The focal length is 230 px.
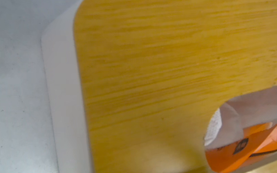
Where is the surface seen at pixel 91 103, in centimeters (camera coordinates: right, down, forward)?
(-1.5, 0.5, 7.2)

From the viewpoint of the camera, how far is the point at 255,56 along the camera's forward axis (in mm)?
97

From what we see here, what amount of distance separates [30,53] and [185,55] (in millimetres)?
112

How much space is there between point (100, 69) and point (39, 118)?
10.9cm

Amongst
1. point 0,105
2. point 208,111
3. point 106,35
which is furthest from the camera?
point 0,105

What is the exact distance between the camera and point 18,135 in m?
0.15

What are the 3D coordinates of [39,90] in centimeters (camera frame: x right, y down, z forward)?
(-6.9, 0.3, 15.6)

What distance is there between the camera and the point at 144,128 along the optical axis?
81 millimetres

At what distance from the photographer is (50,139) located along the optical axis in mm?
165

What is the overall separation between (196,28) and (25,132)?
0.13 meters

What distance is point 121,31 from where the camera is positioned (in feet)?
0.23

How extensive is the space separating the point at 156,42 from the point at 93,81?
0.03 meters

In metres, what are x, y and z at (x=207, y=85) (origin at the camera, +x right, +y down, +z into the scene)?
(0.027, -0.001, 0.090)

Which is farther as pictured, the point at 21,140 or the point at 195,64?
the point at 21,140

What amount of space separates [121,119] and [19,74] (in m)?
0.10

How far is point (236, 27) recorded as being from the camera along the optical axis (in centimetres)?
9.1

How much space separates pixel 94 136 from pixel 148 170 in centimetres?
2.5

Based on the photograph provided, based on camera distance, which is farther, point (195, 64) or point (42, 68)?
point (42, 68)

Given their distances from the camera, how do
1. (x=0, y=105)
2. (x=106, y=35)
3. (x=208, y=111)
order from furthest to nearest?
(x=0, y=105) → (x=208, y=111) → (x=106, y=35)

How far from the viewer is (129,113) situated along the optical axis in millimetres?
77

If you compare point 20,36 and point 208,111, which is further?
point 20,36

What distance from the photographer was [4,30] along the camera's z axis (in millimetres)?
140

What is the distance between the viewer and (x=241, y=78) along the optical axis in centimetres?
9.6
